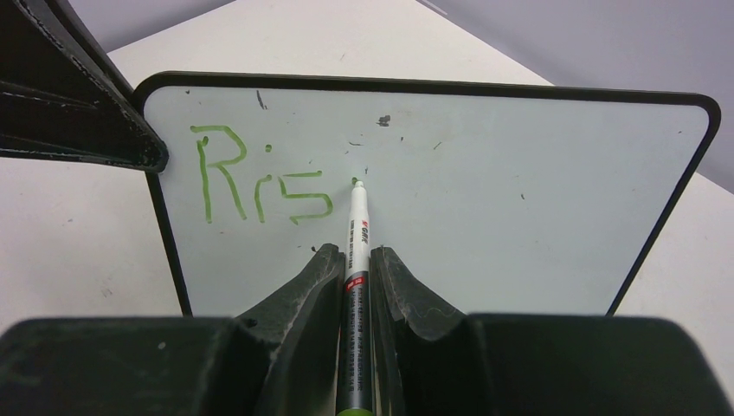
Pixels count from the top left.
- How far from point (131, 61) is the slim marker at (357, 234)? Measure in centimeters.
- 45.7 cm
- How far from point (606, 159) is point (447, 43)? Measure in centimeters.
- 40.1 cm
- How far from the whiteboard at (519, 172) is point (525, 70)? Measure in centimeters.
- 39.9 cm
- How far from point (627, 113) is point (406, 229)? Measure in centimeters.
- 13.0 cm
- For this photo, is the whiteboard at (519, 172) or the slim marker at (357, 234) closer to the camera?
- the slim marker
